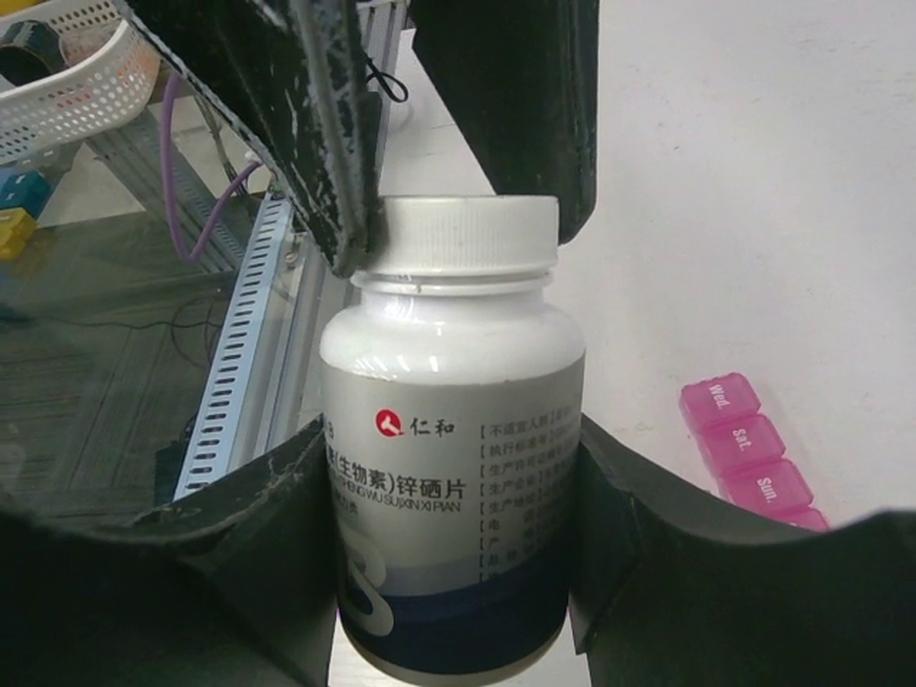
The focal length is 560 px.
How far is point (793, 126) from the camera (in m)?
0.467
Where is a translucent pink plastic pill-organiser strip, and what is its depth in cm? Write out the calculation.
Position in the image: (742, 450)
Endpoints: (717, 479), (783, 442)
Span in the image = √((783 − 717)² + (479 − 442)²) = 76 px
True span ≈ 4.2 cm
Distance from the camera = focal length × true span / span in the image = 560 × 4.2 / 76 = 30.9 cm
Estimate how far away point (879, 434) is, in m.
0.323
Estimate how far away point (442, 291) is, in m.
0.088
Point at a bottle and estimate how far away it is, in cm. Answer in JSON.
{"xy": [452, 368], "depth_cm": 8.7}
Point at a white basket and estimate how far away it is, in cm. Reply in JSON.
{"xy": [100, 93], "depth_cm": 64.8}
